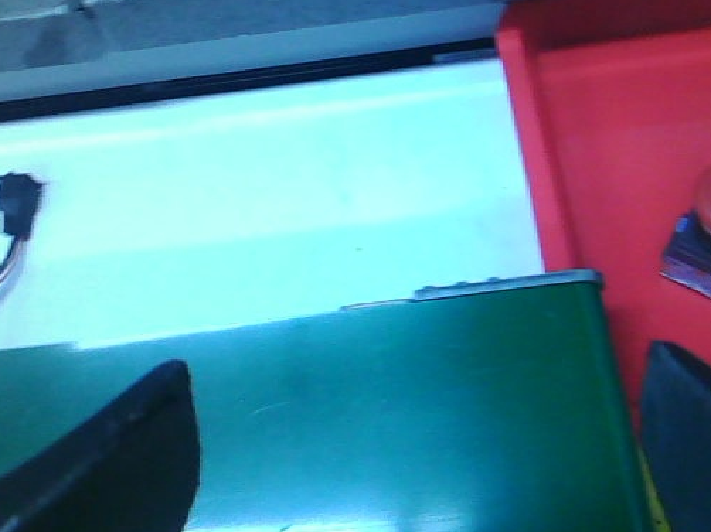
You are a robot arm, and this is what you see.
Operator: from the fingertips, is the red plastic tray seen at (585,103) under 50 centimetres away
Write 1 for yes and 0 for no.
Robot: 1
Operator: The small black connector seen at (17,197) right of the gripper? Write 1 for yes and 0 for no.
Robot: 0
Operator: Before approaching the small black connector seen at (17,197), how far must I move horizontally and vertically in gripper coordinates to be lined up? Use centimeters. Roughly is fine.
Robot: Left by 23 centimetres / down by 6 centimetres.
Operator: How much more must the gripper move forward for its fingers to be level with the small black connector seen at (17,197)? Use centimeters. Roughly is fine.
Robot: About 28 centimetres.
